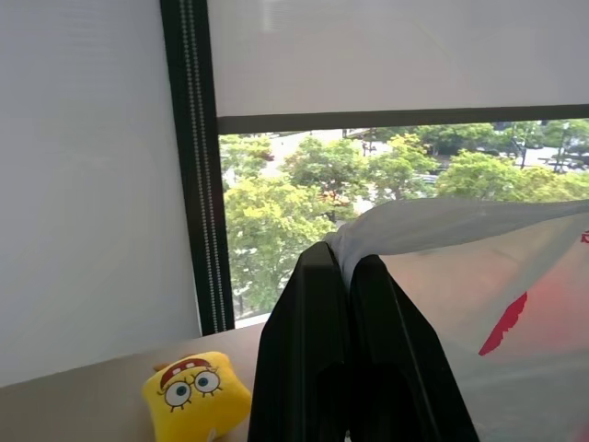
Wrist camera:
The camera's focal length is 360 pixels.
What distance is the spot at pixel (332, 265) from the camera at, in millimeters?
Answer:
Approximately 79 millimeters
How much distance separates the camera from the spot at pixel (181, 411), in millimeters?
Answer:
Approximately 239 millimeters
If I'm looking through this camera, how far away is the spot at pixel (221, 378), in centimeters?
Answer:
Approximately 25.8 centimeters
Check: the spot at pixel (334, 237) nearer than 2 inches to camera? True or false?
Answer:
False
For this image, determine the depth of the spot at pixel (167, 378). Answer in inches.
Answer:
Approximately 10.1 inches
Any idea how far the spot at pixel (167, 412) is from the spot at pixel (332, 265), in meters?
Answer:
Approximately 0.217 meters
